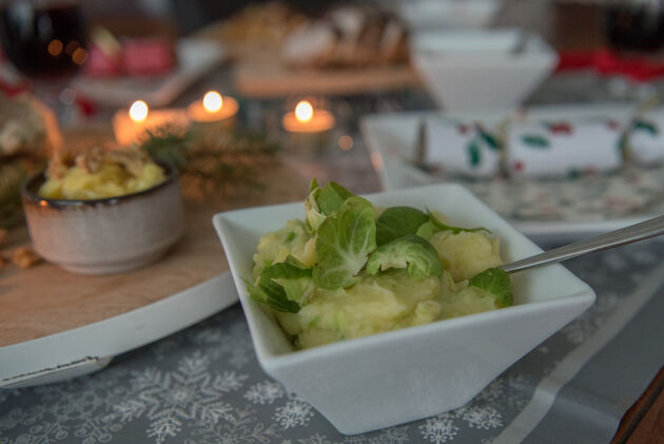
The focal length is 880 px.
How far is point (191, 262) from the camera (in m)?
0.501
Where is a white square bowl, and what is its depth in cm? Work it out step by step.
Position in the image: (406, 352)
Edges: (251, 333), (592, 302)
Size in the image = √((592 − 251)² + (333 − 302)²) = 342 px
Real size ≈ 15.4 cm
Distance from the camera = focal length × real size ÷ size in the image = 880 × 15.4 ÷ 342 = 39.6 cm
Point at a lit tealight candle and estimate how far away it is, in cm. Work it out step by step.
Position in the image: (143, 121)
Edges: (113, 127), (186, 114)
Size in the image = √((186 − 113)² + (127 − 114)²) = 74 px
Real size ≈ 5.9 cm
Distance from the camera = focal length × real size ÷ size in the image = 880 × 5.9 ÷ 74 = 70.2 cm
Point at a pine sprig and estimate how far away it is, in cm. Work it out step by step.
Position in the image: (212, 155)
Edges: (140, 145), (270, 157)
Size in the image = √((270 − 140)² + (157 − 145)²) = 131 px
Real size ≈ 8.9 cm
Distance from the camera = focal length × real size ÷ size in the image = 880 × 8.9 ÷ 131 = 59.8 cm
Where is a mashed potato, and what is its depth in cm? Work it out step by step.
Position in the image: (382, 289)
Edges: (255, 278), (500, 264)
Size in the image = √((500 − 255)² + (278 − 264)²) = 245 px
Real size ≈ 11.2 cm
Distance from the camera = focal length × real size ÷ size in the image = 880 × 11.2 ÷ 245 = 40.2 cm
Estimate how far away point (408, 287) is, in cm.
40.0
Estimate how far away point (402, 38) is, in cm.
92.0
